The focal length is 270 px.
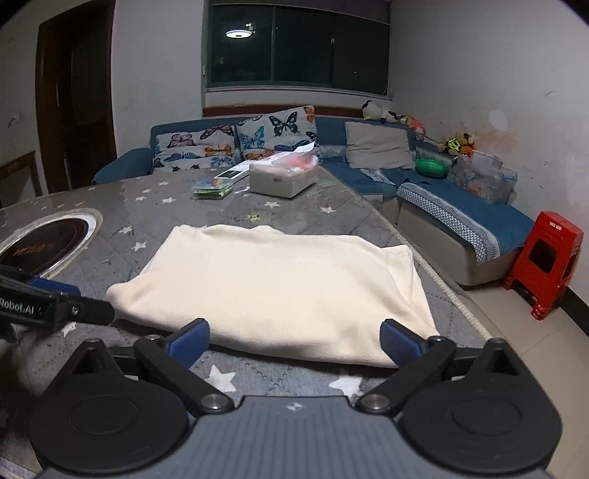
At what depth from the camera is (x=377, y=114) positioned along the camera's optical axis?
86.09 inches

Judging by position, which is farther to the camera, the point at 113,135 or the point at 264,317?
the point at 113,135

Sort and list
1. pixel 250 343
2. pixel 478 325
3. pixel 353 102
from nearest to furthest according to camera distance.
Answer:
1. pixel 250 343
2. pixel 478 325
3. pixel 353 102

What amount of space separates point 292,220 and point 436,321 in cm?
24.3

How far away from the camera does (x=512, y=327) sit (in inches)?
41.51

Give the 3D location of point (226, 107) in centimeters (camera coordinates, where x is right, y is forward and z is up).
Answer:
(-58.9, 211.7, 130.1)

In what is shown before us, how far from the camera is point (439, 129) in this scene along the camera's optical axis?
2.13 metres

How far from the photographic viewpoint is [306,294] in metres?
0.22

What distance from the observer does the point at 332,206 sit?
44.9cm

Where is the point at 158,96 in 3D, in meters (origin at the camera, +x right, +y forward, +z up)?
(-1.105, 1.758, 1.289)

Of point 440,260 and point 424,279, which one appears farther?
point 440,260

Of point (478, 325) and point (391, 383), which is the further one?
point (478, 325)

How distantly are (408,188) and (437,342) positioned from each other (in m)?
1.76

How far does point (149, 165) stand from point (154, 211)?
1.62 meters

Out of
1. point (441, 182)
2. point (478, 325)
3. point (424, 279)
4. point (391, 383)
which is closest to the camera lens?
point (391, 383)

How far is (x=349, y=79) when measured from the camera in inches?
104.23

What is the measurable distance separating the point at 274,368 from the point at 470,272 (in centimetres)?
142.5

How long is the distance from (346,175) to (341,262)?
1698 millimetres

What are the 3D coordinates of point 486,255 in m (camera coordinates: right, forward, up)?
(0.958, 1.123, -0.002)

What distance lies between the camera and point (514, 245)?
1.14 m

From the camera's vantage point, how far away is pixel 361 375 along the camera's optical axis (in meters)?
0.18

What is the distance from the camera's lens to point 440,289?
0.27m

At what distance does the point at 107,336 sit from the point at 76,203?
0.48m
